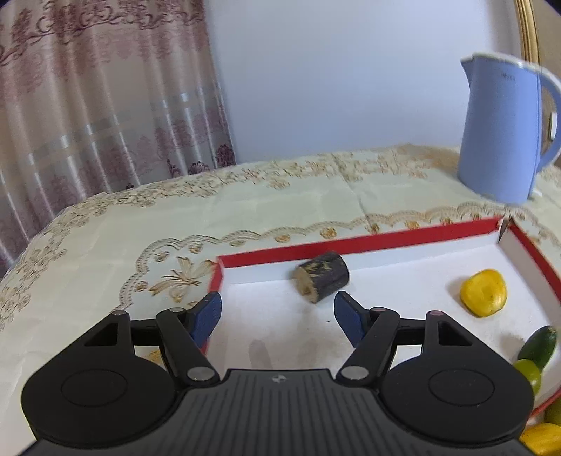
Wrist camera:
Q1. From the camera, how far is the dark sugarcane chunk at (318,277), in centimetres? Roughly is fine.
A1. 20 cm

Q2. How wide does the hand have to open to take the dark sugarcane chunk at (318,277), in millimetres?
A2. 32 mm

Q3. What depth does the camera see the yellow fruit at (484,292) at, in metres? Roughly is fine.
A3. 0.17 m

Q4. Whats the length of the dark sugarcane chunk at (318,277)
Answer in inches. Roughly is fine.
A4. 2 in

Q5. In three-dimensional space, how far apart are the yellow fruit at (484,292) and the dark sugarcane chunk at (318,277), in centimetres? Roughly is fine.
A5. 15 cm

